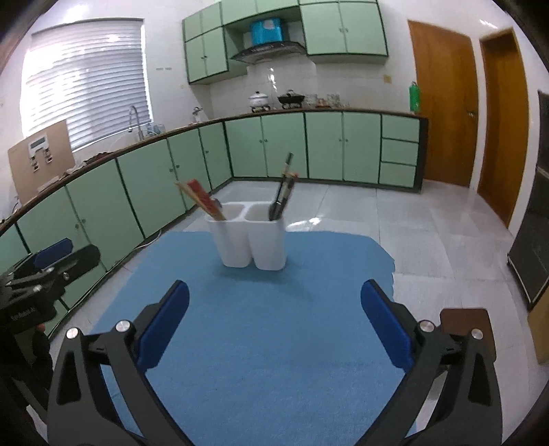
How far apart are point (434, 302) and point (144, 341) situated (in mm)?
1131

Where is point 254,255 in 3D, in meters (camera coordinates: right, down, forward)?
(-0.042, 0.061, 0.412)

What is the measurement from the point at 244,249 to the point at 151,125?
208.6 cm

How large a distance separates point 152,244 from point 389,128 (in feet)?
7.257

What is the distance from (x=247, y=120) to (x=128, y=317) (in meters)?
2.112

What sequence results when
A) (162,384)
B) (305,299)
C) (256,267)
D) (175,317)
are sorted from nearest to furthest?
(175,317) → (162,384) → (305,299) → (256,267)

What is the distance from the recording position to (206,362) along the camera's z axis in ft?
0.843

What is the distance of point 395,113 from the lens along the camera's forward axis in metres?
1.429

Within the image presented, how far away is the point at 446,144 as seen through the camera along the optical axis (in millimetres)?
1686

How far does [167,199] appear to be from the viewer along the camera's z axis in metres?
1.549

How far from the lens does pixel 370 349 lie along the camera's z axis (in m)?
0.247

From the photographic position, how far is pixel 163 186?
149.1 centimetres

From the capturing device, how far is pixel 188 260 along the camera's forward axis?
0.472 meters

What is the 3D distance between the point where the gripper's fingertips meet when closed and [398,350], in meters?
0.083

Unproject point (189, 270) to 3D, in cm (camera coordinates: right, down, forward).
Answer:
(-19.3, 10.4, 43.8)

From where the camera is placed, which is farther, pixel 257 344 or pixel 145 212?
pixel 145 212

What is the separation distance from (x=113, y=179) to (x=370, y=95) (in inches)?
98.47

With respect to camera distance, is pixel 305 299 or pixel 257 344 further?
pixel 305 299

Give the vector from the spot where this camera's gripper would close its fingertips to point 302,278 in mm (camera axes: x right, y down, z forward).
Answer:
(50, 67, 263)

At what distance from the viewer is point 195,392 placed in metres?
0.211

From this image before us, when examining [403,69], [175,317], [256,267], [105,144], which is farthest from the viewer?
[403,69]

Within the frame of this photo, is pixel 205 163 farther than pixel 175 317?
Yes

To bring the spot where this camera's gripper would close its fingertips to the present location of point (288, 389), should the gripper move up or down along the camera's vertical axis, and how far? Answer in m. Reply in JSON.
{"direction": "down", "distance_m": 0.183}

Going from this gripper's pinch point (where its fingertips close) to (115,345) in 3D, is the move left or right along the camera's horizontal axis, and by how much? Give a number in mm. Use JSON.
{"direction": "left", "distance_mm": 62}

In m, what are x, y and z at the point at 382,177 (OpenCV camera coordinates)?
(1.023, -0.451, 1.794)

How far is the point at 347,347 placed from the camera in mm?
259

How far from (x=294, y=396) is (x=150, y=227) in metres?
1.610
